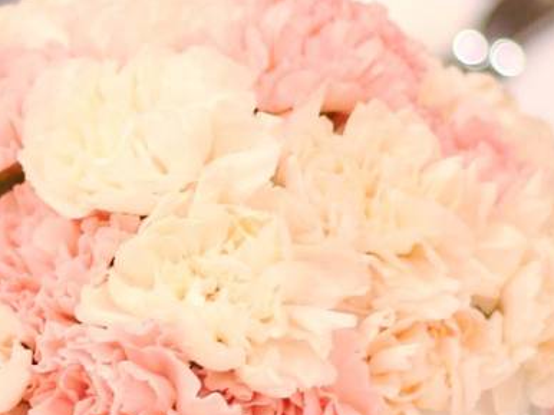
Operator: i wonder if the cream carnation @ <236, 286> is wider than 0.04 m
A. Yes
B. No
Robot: A
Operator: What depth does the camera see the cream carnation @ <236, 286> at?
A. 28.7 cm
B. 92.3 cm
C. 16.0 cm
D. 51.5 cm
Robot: B
